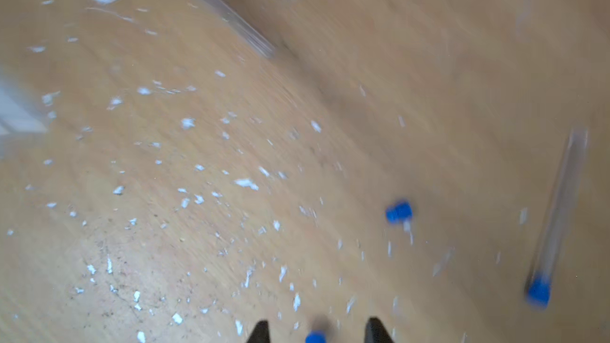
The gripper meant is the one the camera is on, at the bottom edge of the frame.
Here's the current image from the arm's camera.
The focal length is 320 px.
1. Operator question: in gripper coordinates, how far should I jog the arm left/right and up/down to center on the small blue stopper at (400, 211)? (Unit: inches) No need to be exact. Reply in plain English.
The gripper should go 3 inches right and 3 inches down.
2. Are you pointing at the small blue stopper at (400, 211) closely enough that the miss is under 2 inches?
No
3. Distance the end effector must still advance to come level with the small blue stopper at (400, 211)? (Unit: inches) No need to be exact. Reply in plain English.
About 7 inches.
